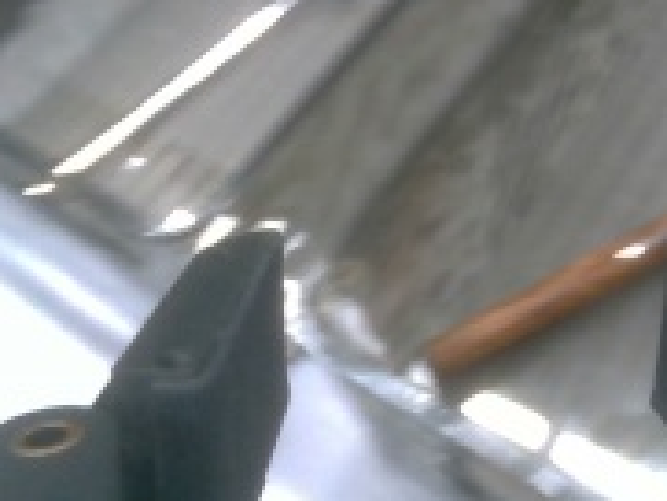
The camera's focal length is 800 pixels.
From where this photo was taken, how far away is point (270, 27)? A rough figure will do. 30 centimeters
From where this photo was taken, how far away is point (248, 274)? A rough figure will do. 9 centimeters
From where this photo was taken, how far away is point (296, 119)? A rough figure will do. 17 centimeters
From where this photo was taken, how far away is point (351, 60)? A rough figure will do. 18 centimeters
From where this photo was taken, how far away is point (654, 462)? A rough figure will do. 19 centimeters
